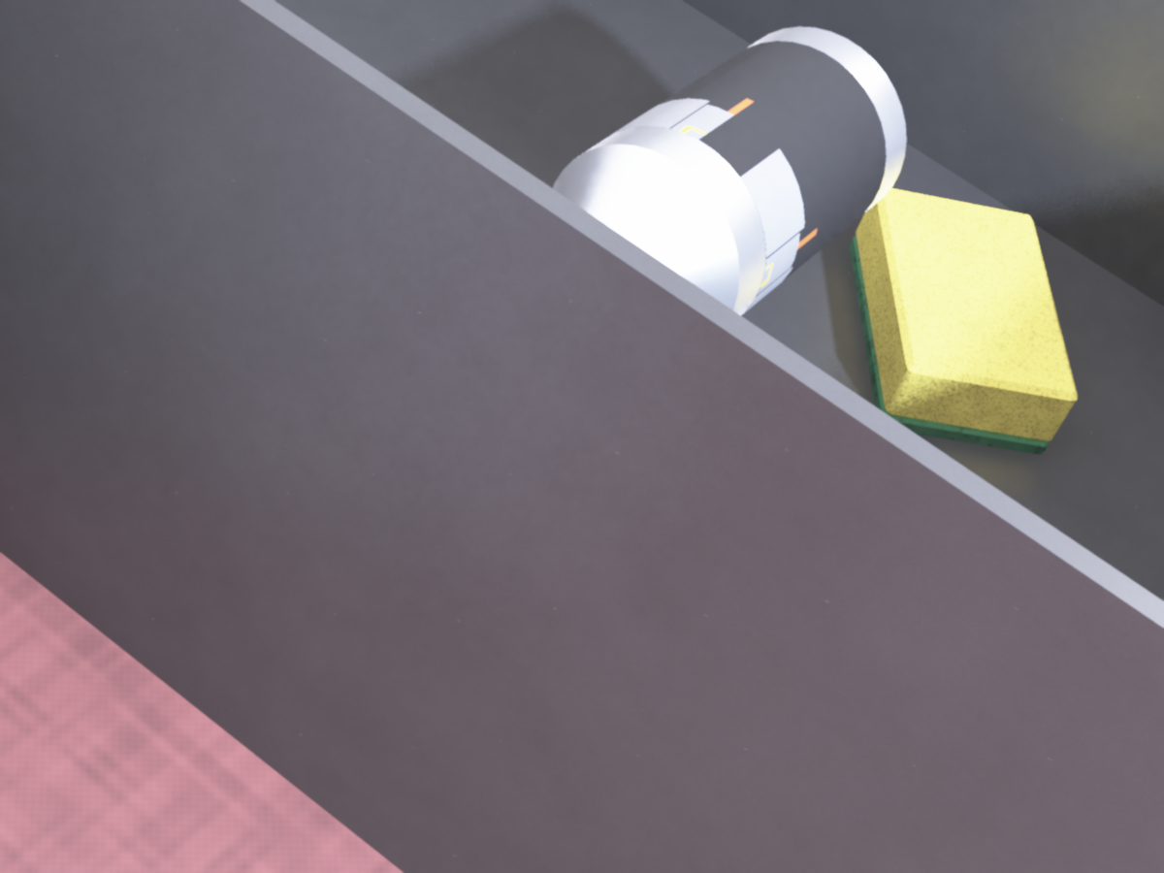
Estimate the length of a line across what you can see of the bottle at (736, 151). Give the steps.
True span ≈ 6.4 cm
Edges: (684, 88), (818, 251)
Span in pixels = √((818 − 684)² + (251 − 88)²) = 211 px
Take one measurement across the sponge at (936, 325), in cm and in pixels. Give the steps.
True span ≈ 6.6 cm
Edges: (865, 337), (1053, 307)
Span in pixels = √((1053 − 865)² + (337 − 307)²) = 190 px
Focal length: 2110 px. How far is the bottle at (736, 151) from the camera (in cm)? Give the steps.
Distance = focal length × true span / span in pixels = 2110 × 6.4 / 211 = 64.0 cm
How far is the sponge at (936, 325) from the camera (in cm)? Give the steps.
Distance = focal length × true span / span in pixels = 2110 × 6.6 / 190 = 73.3 cm
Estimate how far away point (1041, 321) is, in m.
0.723
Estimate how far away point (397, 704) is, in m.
0.514
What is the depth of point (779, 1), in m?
0.827
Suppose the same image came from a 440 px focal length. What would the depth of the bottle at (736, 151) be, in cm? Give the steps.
Distance = focal length × true span / span in pixels = 440 × 6.4 / 211 = 13.3 cm
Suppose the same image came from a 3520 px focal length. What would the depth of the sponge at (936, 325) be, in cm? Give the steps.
Distance = focal length × true span / span in pixels = 3520 × 6.6 / 190 = 122.3 cm
